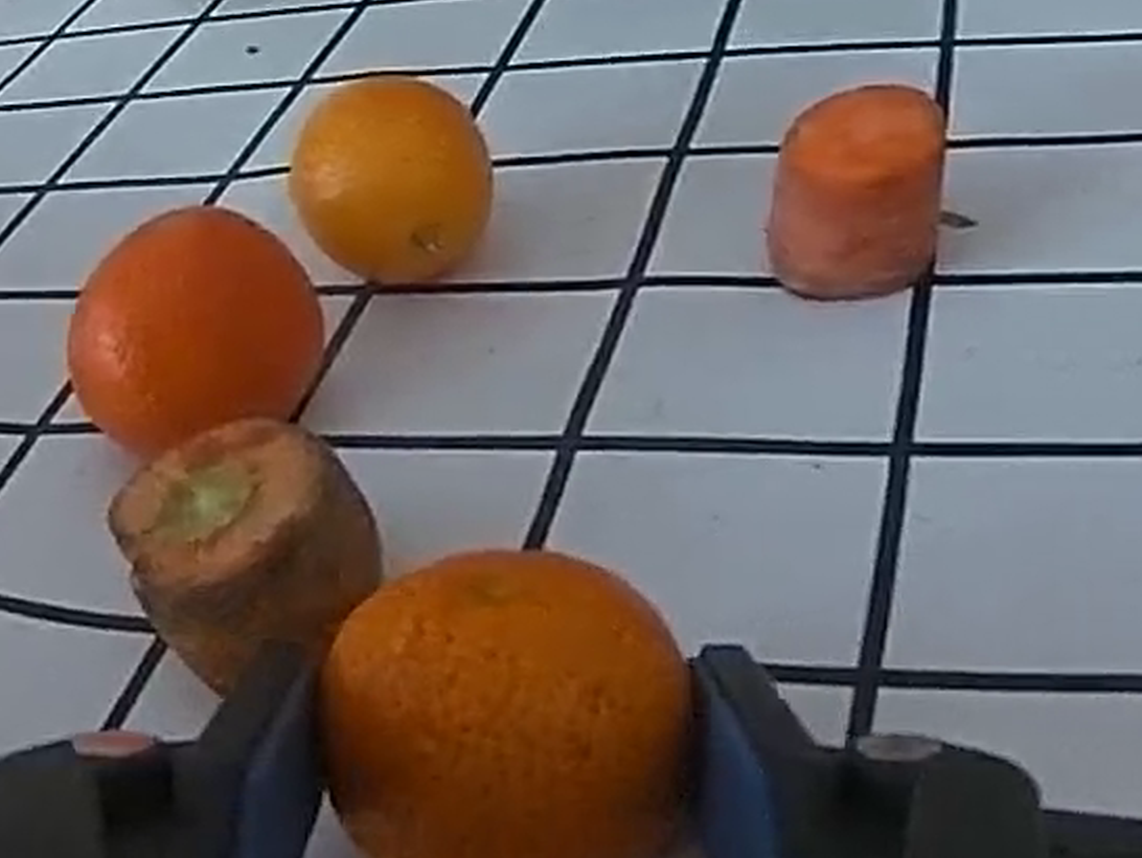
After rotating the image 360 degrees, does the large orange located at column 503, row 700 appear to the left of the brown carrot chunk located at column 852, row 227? yes
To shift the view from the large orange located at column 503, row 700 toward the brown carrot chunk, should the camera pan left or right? right
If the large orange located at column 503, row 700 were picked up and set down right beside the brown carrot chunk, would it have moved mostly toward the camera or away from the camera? away from the camera
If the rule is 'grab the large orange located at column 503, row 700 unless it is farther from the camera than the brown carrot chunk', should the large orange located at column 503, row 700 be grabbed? yes
